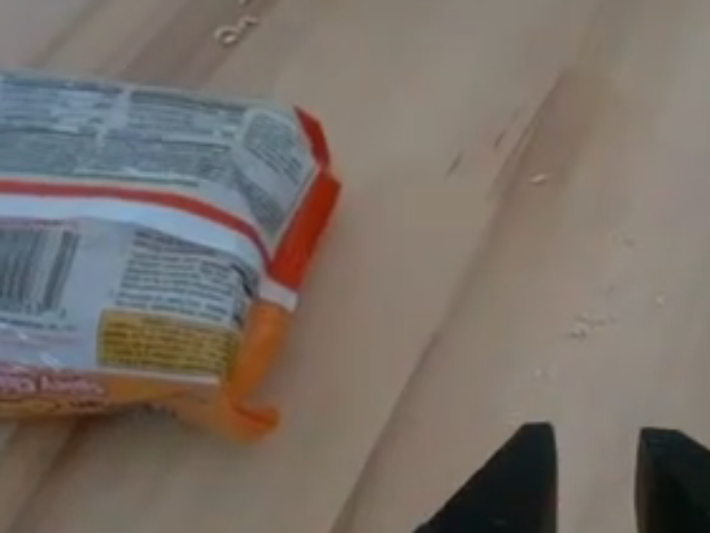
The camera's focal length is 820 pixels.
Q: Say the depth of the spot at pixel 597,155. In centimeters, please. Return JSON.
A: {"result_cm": 31}
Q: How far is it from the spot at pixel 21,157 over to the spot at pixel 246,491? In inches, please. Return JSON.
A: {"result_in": 4}
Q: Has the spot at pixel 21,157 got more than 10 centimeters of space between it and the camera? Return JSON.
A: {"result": true}
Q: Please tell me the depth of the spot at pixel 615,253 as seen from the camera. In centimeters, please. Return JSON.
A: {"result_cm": 29}
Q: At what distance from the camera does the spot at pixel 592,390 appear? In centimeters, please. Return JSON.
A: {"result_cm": 26}
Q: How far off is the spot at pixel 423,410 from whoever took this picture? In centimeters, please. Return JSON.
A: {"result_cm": 26}
